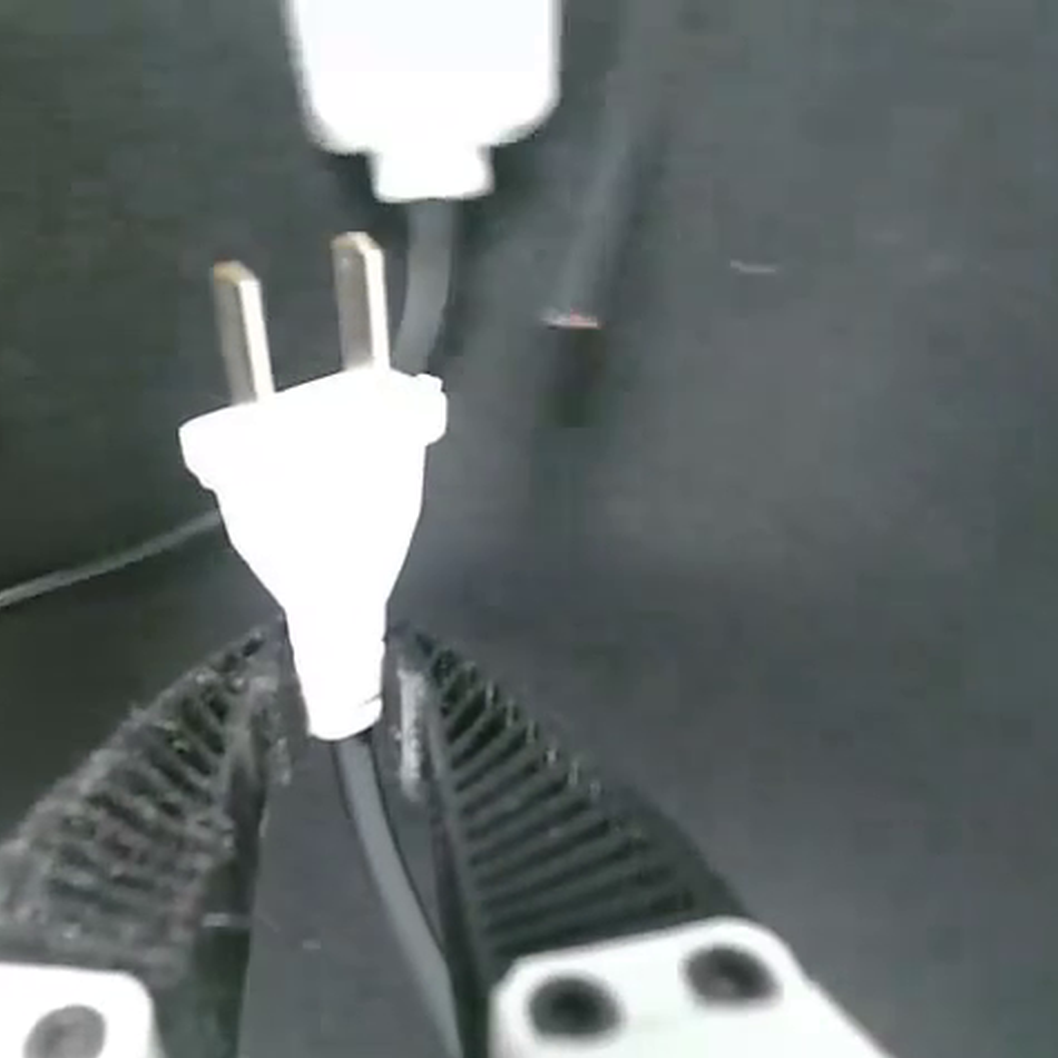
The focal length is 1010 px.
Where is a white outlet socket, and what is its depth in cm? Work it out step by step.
Pixel: (424, 79)
Opposite edges: (301, 102), (555, 102)
Span in the image = 555 - 301 = 254 px
Physical span ~ 3.3 cm
Depth = focal length * physical span / span in the image = 1010 * 3.3 / 254 = 13.1 cm
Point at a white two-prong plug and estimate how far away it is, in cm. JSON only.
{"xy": [317, 502], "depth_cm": 11.4}
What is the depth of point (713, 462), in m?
0.159
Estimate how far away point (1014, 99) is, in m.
0.150
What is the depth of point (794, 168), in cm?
15.2
